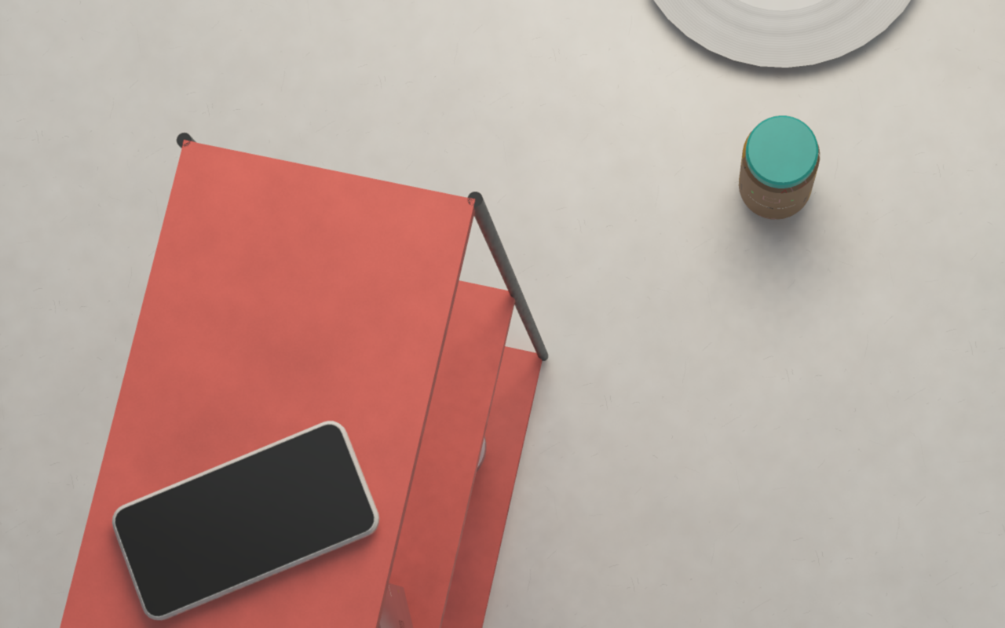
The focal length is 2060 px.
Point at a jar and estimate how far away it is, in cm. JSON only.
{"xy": [778, 167], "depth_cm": 167.7}
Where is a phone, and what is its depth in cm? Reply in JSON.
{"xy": [245, 520], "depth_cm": 116.3}
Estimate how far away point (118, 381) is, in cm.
182.4
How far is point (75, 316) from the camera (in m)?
1.837
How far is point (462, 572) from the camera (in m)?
1.759
